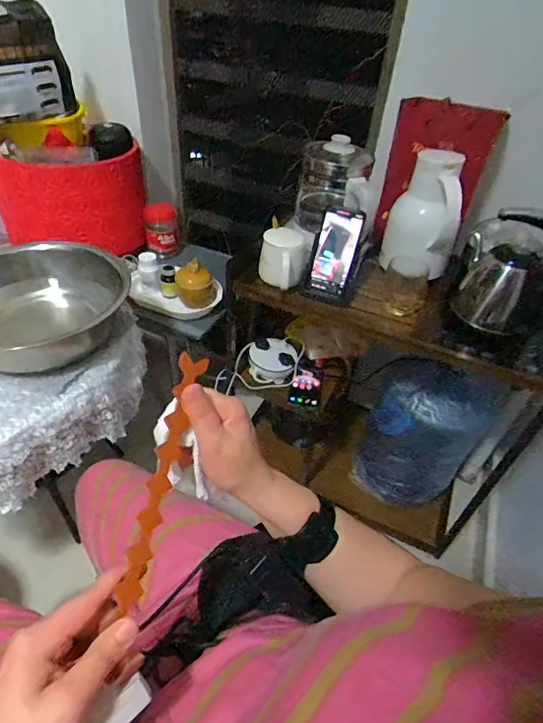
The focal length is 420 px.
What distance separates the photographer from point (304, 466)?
139.6 cm

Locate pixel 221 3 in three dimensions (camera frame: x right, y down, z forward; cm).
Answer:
(-13.6, -97.5, 115.4)

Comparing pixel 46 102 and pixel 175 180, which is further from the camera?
pixel 175 180

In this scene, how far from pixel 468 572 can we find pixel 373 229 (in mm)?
1012

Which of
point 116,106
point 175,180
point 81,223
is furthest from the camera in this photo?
point 175,180

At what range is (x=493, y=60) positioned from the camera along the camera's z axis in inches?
26.73

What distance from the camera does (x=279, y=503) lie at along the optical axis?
384 mm

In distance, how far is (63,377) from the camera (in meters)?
0.776

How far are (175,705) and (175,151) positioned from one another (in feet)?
5.211

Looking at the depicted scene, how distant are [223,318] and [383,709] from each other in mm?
931

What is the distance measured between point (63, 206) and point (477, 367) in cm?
109.9

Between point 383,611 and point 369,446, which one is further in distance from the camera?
point 369,446

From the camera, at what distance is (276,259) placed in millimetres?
852

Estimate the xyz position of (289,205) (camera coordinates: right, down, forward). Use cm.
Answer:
(4.7, -40.5, 109.6)

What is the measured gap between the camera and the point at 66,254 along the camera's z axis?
0.837m

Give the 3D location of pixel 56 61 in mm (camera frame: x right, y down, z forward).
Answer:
(-527, -737, 1043)

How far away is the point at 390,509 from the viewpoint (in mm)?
1289

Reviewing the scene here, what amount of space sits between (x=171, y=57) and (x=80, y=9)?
0.260 meters

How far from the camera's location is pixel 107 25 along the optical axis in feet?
3.815

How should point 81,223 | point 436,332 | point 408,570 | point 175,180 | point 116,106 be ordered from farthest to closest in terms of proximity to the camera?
point 175,180 > point 116,106 > point 81,223 > point 436,332 > point 408,570

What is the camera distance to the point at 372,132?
115.9cm

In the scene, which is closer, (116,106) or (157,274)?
(157,274)

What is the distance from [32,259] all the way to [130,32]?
850 millimetres
